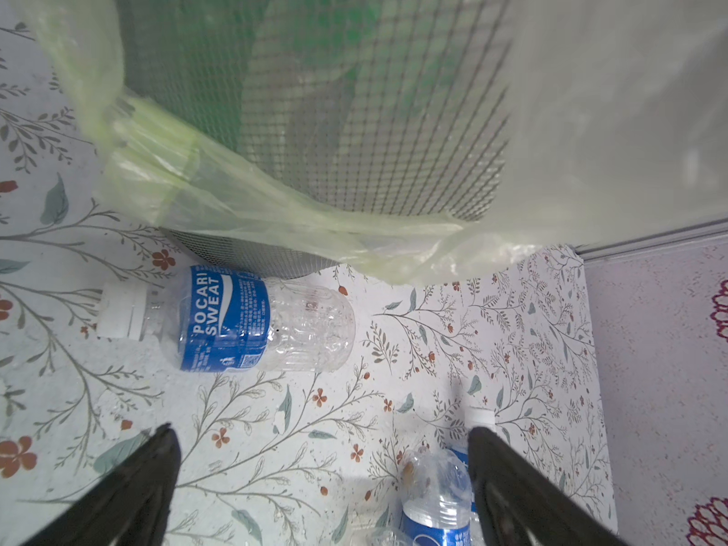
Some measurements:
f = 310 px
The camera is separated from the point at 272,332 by 7.3 inches.
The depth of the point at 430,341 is 14.5 inches.
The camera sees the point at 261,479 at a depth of 8.7 inches.
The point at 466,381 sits 15.5 inches from the camera.
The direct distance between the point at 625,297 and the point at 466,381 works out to 21.9 inches.
